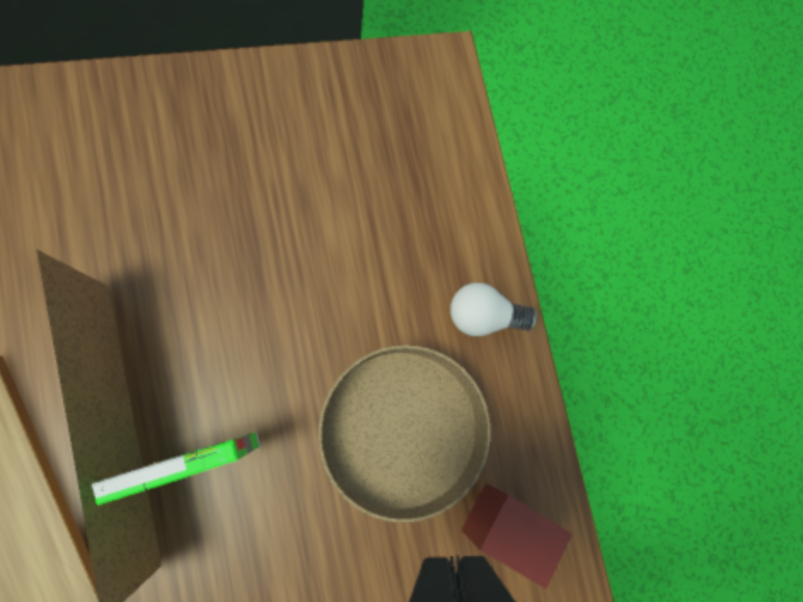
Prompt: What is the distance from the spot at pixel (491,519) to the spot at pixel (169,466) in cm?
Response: 14 cm.

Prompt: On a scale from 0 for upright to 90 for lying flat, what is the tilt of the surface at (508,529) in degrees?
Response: 90 degrees.

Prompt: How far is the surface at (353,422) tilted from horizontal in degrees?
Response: 0 degrees.

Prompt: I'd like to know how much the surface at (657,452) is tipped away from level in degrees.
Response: 0 degrees.

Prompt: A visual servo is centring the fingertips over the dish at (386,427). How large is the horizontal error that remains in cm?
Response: 3 cm.

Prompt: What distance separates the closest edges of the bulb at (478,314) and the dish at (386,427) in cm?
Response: 2 cm.

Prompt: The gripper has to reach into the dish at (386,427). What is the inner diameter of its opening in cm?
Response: 8 cm.

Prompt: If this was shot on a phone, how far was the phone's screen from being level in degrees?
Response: 14 degrees.

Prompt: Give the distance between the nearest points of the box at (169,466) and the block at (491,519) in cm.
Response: 11 cm.

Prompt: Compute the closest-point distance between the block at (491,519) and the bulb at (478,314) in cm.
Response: 8 cm.

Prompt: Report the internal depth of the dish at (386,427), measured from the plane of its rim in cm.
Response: 2 cm.

